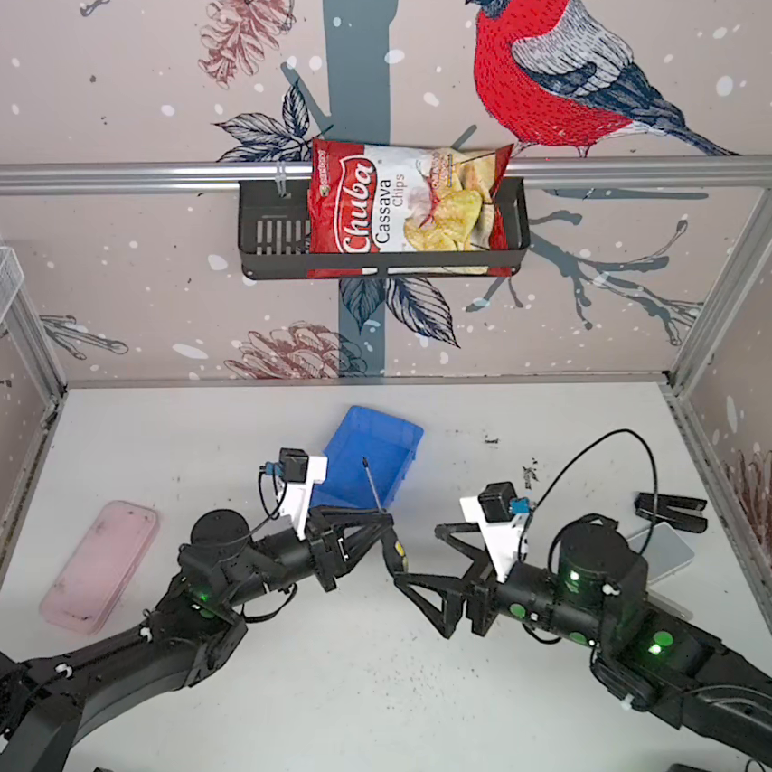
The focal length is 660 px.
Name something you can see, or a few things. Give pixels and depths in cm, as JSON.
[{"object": "black stapler", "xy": [677, 512], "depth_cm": 102.1}]
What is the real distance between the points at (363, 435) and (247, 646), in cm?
41.0
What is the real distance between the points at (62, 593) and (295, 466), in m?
0.47
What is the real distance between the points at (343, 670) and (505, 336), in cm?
66.9
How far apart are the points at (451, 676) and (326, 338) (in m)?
0.63
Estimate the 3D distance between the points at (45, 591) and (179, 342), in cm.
50.0
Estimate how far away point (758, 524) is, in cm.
105.9
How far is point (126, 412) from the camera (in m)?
1.22
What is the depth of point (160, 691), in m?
0.59
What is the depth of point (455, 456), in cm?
111.9
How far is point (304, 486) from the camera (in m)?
0.69
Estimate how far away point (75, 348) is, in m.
1.22
